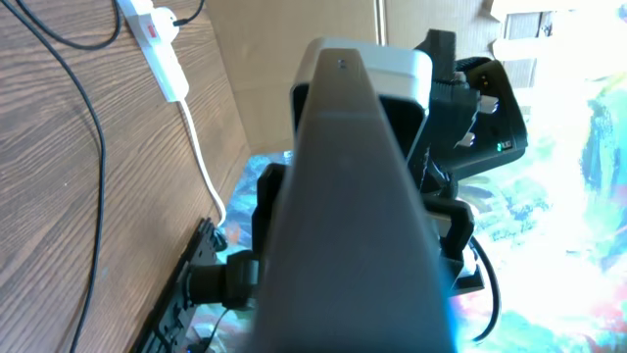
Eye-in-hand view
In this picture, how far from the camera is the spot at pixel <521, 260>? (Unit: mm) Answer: About 1194mm.
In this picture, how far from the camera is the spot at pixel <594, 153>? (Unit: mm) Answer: About 967mm.
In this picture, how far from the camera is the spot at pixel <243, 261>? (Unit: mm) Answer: About 497mm.
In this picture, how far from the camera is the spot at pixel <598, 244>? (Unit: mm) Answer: About 1136mm.
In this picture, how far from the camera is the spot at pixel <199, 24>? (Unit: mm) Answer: About 758mm.
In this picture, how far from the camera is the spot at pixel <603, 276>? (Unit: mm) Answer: About 1206mm.
